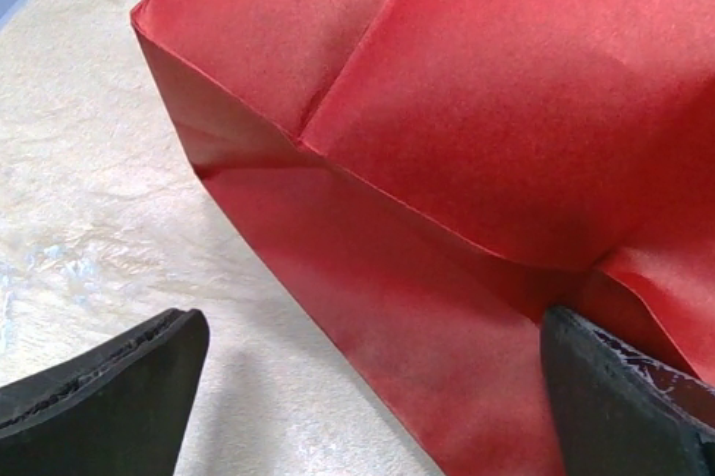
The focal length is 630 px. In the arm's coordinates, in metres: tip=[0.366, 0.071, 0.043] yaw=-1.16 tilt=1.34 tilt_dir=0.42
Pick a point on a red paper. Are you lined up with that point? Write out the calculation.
Red paper: pixel (614, 87)
Spot straight below the gripper: (372, 330)
Offset right in the image ≈ 0.043 m
Offset up in the image ≈ 0.021 m
Image right, in the arm's axes = (cos(yaw), sin(yaw)) = (cos(-1.16), sin(-1.16)) = (0.399, -0.917)
Image up, in the arm's axes = (-sin(yaw), cos(yaw)) = (0.917, 0.399)
Move = offset right × image right + offset up × image up = 0.043 × (0.399, -0.917) + 0.021 × (0.917, 0.399) = (0.036, -0.031) m
Target = tip + move = (0.366, 0.071) + (0.036, -0.031) = (0.402, 0.040) m
Length of the move = √(0.036² + (-0.031)²) = 0.048 m
Lined up (within 0.02 m)? 0.048 ≥ 0.02, so no
